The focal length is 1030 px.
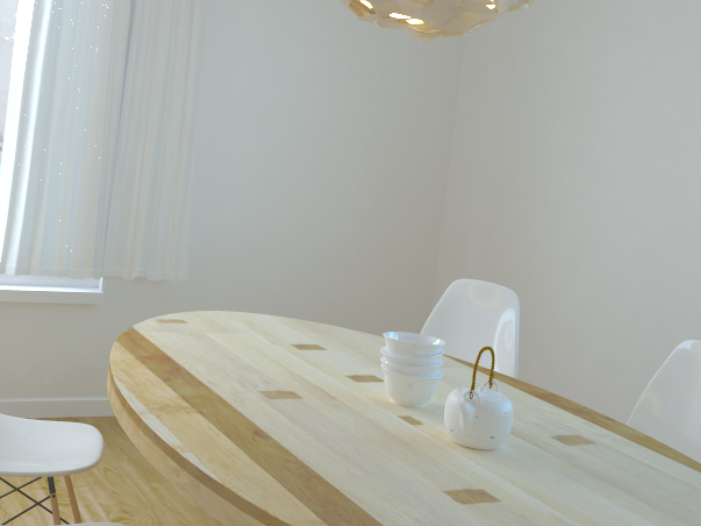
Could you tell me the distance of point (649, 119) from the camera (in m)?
4.00

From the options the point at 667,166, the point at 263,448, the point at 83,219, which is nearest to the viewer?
the point at 263,448

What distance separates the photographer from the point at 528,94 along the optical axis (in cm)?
464

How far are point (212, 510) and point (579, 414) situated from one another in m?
1.13

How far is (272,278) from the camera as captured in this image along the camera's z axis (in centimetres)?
479

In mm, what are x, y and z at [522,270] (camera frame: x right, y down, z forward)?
(764, 30, 4640)

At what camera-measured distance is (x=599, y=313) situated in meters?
4.22

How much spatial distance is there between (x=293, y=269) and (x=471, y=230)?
0.88 m

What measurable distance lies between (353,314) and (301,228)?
0.52 m

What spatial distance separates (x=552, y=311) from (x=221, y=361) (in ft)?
6.98

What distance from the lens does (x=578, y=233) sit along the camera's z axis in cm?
433

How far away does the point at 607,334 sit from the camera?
418 centimetres

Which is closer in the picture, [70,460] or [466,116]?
[70,460]

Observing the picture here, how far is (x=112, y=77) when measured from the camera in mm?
4158

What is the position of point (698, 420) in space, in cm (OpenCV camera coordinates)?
(94, 42, 289)

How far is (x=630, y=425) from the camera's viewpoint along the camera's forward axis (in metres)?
3.03

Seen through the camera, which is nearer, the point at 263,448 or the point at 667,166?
the point at 263,448

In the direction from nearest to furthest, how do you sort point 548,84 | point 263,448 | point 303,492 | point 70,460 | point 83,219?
point 303,492, point 263,448, point 70,460, point 83,219, point 548,84

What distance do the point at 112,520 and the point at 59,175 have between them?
4.68 feet

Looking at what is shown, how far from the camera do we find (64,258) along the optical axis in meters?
4.16

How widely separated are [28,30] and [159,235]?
1016mm

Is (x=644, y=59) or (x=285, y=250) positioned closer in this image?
(x=644, y=59)

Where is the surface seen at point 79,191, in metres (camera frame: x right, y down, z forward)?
(-1.11, -0.29, 4.17)
